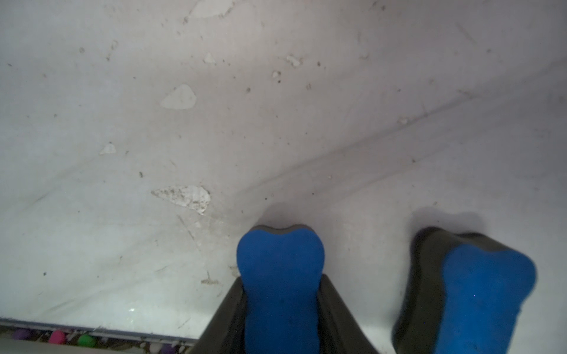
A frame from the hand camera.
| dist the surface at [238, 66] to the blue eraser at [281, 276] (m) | 0.091 |
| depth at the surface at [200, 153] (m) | 0.101 |
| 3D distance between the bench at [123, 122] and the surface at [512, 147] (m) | 0.190 |
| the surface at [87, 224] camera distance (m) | 0.110 |
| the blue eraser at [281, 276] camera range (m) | 0.083 |
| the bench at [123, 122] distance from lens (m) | 0.101 |
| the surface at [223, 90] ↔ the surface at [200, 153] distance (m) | 0.031 |
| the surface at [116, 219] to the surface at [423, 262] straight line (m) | 0.158 |
